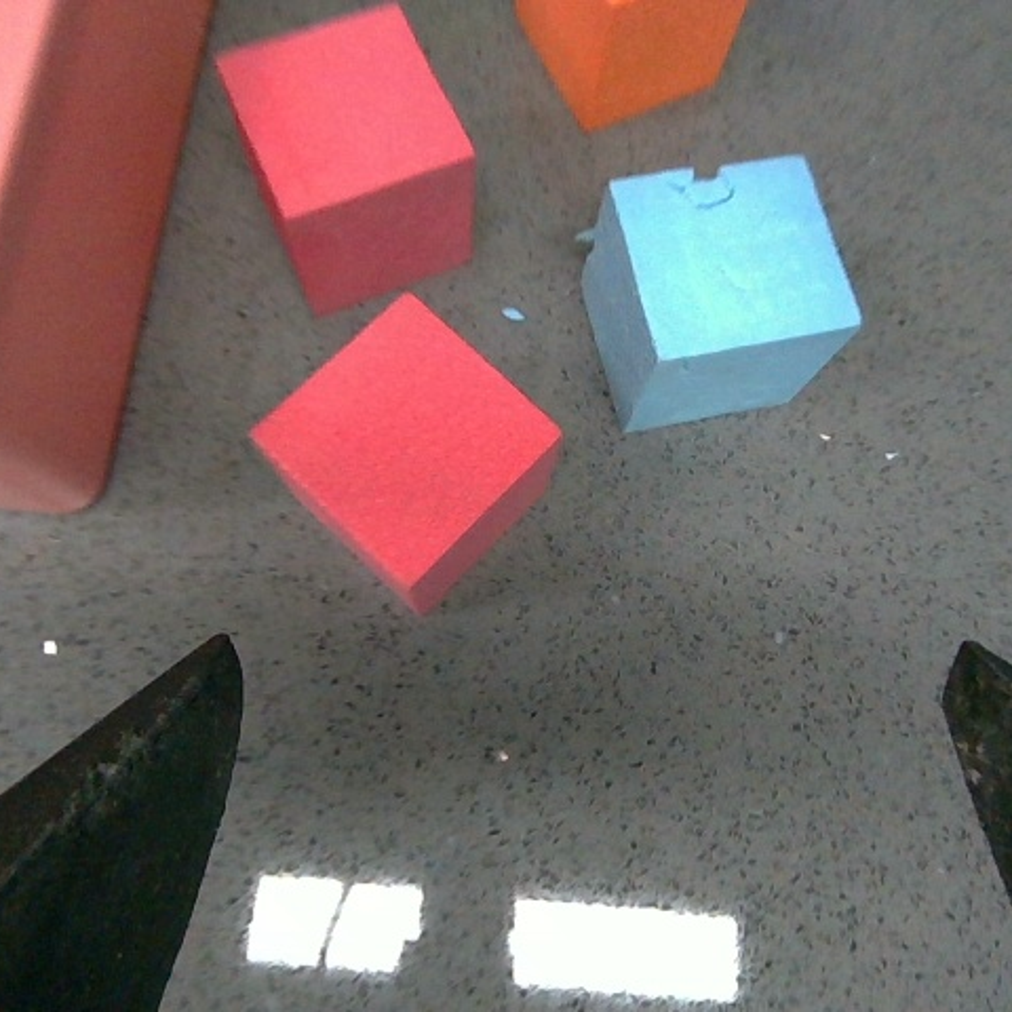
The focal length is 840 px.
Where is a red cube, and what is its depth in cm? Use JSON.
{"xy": [357, 142], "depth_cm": 24.3}
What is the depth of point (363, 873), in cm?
24.5
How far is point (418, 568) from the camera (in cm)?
21.1
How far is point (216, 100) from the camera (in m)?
0.32
